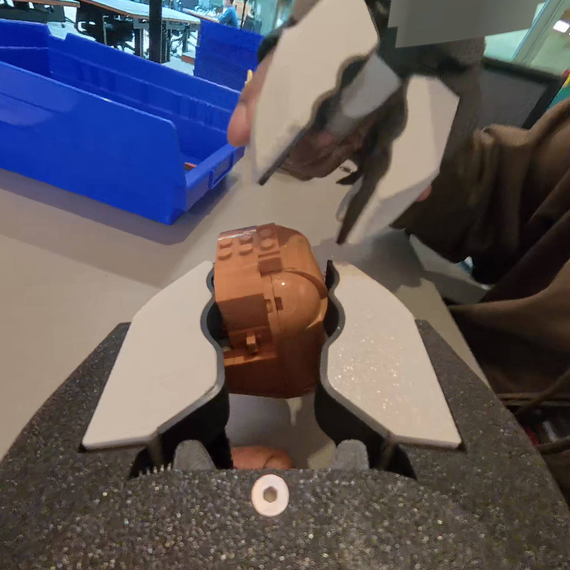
foreground pick, the surface at x=330, y=203 vs the surface at x=74, y=283: The surface at x=74, y=283.
foreground pick, the surface at x=351, y=346 vs the surface at x=214, y=124: The surface at x=351, y=346.
foreground pick, the surface at x=55, y=87 vs the surface at x=180, y=113: The surface at x=55, y=87.
the surface at x=296, y=209 distance from viewpoint: 42.8cm.
distance from the surface at x=351, y=346 to the surface at x=296, y=209: 36.5cm.
the surface at x=74, y=283 to the surface at x=180, y=113 dist: 30.8cm.
